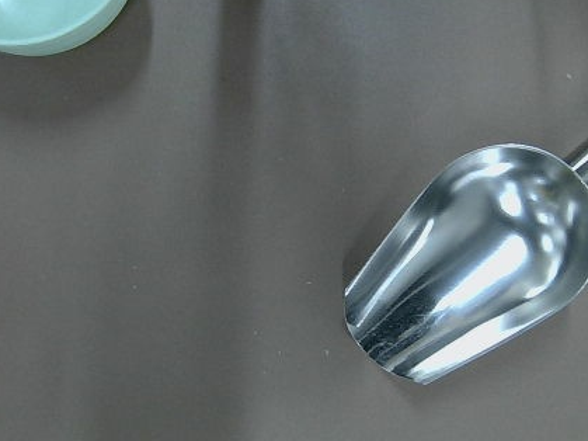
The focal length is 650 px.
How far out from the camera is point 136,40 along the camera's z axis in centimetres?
41.2

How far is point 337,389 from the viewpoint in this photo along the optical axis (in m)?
0.38

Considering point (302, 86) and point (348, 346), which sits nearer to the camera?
point (348, 346)

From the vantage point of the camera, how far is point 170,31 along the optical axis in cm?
41.3

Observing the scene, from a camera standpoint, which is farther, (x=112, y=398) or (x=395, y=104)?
(x=395, y=104)

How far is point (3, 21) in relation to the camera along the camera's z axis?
39.9cm

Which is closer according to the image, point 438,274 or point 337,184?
point 438,274

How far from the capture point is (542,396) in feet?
1.23

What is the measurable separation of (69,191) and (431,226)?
21.7 centimetres

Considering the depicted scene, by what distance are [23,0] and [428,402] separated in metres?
0.35

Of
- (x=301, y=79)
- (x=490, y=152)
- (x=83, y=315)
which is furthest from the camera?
(x=301, y=79)

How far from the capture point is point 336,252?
38.9 cm

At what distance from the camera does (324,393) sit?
375 mm

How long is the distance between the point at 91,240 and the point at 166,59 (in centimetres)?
12.2

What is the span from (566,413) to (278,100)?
0.25 metres

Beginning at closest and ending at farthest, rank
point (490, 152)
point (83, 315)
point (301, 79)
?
1. point (490, 152)
2. point (83, 315)
3. point (301, 79)

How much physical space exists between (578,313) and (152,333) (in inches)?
9.91

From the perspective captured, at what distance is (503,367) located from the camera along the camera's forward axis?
0.38 m

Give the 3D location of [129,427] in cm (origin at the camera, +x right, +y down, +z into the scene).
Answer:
(-9.6, 12.1, 37.2)

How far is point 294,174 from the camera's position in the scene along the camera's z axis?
39.7 cm

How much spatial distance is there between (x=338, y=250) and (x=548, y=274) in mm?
117

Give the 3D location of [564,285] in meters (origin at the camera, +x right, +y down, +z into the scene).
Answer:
(0.146, 0.035, 0.353)

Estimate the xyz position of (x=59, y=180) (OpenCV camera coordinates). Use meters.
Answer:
(-0.144, -0.024, 0.396)
